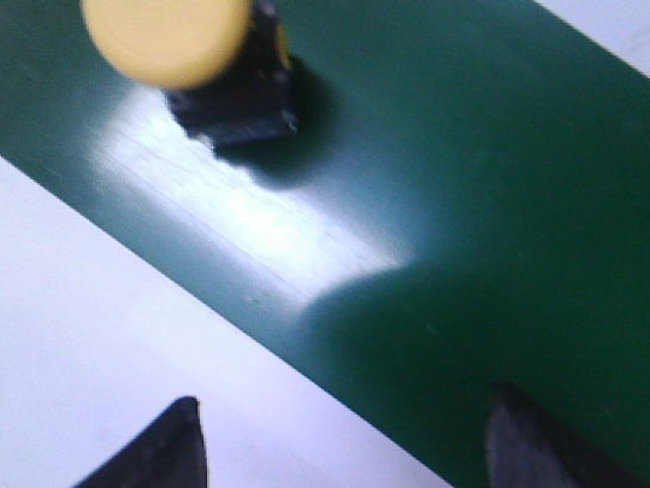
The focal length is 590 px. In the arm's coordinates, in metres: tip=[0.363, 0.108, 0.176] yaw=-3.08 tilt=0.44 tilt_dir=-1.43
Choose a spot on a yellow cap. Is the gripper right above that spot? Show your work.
Yellow cap: at (164, 42)
Going straight down, the gripper lands at: (364, 388)
Offset right in the picture ≈ -0.041 m
Offset up in the picture ≈ 0.085 m
Picture right, in the arm's axes = (cos(yaw), sin(yaw)) = (cos(-3.08), sin(-3.08)) = (-0.998, -0.062)
Picture up, in the arm's axes = (-sin(yaw), cos(yaw)) = (0.062, -0.998)
Move = offset right * picture right + offset up * picture up = -0.041 * (-0.998, -0.062) + 0.085 * (0.062, -0.998) = (0.046, -0.082) m
New position = tip + move = (0.363, 0.108) + (0.046, -0.082) = (0.409, 0.026) m
Distance to move = sqrt(0.046^2 + (-0.082)^2) = 0.094 m
Lined up (within 0.02 m)? 0.094 >= 0.02, so no
